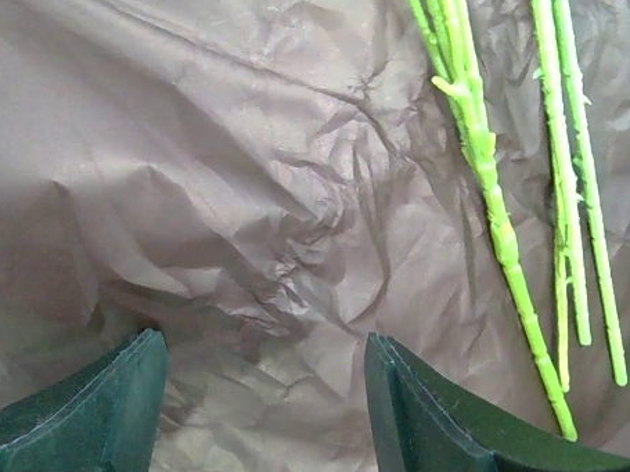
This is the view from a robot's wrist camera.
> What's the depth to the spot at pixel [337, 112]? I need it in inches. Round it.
Maybe 6 inches.
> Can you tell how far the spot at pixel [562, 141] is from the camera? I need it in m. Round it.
About 0.21 meters.
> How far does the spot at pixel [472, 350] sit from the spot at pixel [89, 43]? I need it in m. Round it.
Just about 0.17 meters.
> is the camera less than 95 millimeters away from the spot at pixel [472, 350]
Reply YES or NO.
NO
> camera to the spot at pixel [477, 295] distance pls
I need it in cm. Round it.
That's 21 centimeters.
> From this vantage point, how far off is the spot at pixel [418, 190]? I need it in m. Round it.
Close to 0.18 meters.
